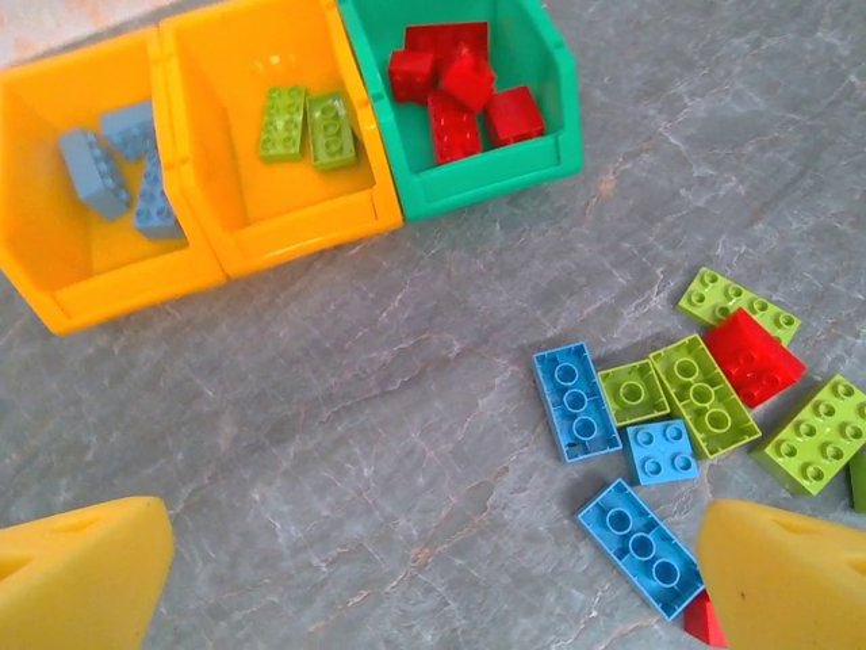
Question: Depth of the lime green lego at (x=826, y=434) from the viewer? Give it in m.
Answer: It's roughly 0.284 m from the lens.

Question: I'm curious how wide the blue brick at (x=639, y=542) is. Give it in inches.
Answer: Probably around 1.2 in.

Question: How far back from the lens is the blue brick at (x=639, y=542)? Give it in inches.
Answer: About 11.0 in.

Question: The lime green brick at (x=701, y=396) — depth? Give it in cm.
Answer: 30.3 cm, roughly.

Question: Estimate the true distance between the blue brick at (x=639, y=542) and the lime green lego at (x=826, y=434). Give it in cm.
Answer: About 11.8 cm, straight-line.

